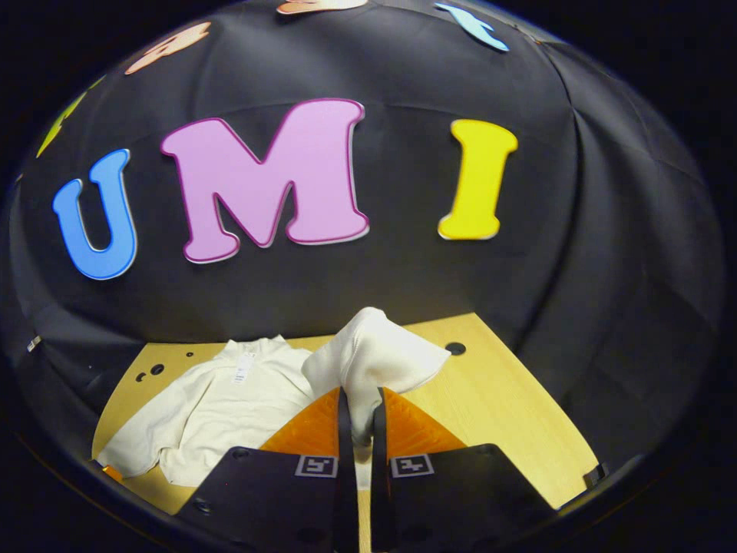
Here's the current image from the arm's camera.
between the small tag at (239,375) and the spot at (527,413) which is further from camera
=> The small tag at (239,375) is farther.
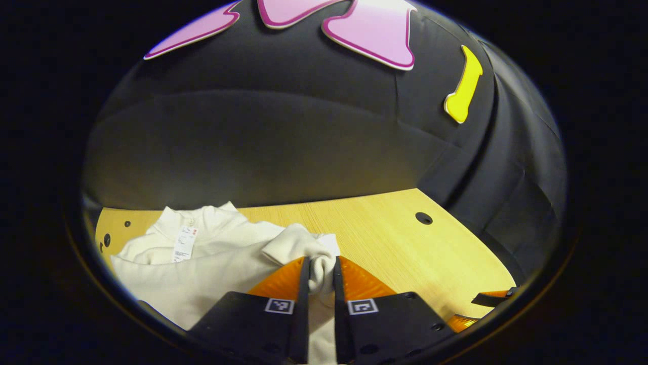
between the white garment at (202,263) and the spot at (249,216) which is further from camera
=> The spot at (249,216) is farther.
